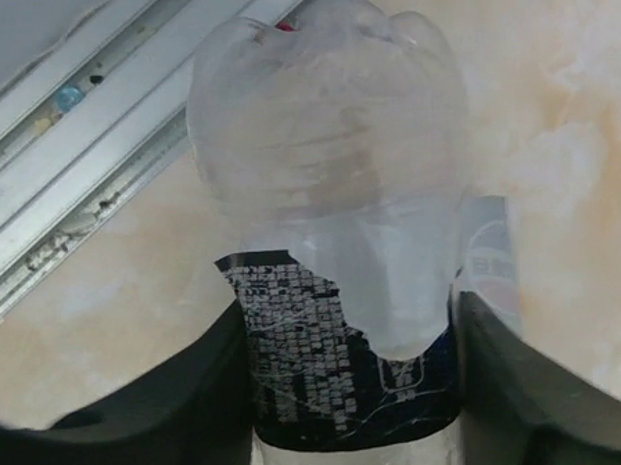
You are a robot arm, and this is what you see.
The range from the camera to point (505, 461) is 92 mm.
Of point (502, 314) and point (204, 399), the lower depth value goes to point (204, 399).
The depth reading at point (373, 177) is 117 mm.
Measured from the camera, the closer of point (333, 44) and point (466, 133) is point (333, 44).
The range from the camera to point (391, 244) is 116 mm.
